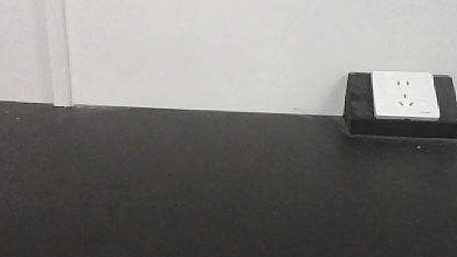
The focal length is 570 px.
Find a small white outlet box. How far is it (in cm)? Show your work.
Pixel: (402, 94)
Opposite edges: (373, 94), (436, 97)
Span in pixels = √((436 - 373)² + (97 - 94)²) = 63 px
Physical span ≈ 8.5 cm
Depth = focal length × physical span / span in pixels = 570 × 8.5 / 63 = 76.9 cm
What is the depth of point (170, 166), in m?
0.66
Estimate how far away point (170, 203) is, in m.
0.56
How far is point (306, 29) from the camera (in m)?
0.81
